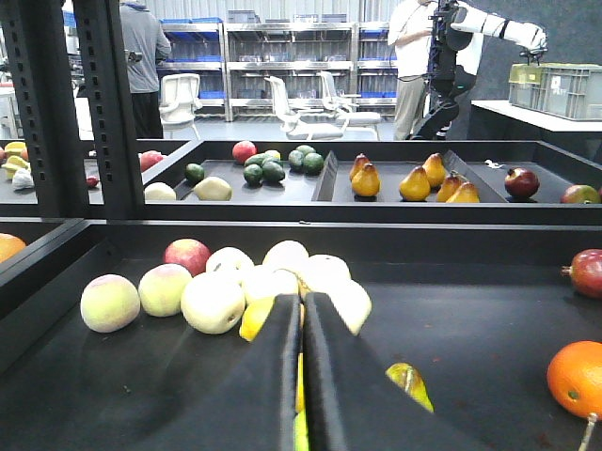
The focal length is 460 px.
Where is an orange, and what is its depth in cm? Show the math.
Pixel: (576, 378)
Opposite edges: (573, 342), (573, 413)
Apparent span = 413 − 342 = 71 px
Actual span ≈ 7.3 cm
Distance = focal length × actual span / apparent span = 460 × 7.3 / 71 = 47.3 cm
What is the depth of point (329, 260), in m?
0.702
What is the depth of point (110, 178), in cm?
87.5
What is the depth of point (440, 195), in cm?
110.3
